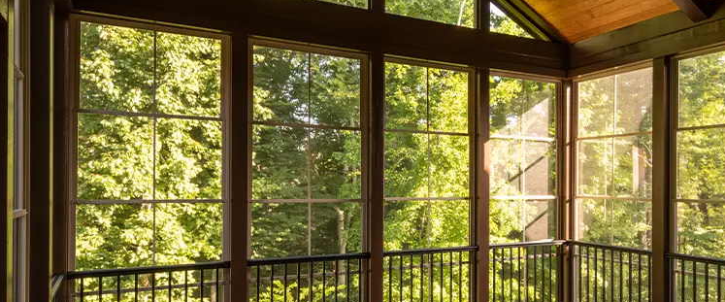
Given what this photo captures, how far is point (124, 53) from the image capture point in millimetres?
4490

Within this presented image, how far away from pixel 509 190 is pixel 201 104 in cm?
300

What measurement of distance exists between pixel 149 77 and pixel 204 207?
1.01 metres

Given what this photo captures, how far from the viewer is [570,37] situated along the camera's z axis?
237 inches

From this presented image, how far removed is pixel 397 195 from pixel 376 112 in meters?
0.79

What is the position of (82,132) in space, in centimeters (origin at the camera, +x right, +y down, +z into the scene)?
(-186, -13, 437)

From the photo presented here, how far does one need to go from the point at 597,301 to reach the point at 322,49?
3.62 meters

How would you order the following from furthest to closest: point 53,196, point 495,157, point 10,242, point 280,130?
1. point 495,157
2. point 280,130
3. point 53,196
4. point 10,242

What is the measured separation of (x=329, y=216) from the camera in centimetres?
513

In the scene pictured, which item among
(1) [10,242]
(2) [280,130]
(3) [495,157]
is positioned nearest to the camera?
(1) [10,242]

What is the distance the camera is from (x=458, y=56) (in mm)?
5586

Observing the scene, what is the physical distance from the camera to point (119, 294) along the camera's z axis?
453cm

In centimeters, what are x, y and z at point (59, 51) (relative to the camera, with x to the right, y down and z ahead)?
(-192, -64, 416)

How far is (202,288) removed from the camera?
4729 millimetres

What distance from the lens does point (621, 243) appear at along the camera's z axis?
557cm

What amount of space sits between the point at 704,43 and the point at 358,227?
3228 millimetres

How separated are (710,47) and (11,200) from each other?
15.6 feet

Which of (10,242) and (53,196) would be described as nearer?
(10,242)

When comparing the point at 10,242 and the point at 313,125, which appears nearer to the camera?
the point at 10,242

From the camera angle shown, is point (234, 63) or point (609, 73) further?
point (609, 73)

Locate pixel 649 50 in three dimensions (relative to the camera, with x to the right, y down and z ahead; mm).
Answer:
(2540, -890, 5129)

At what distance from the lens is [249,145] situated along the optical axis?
4.78 m

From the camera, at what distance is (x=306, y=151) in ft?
16.5
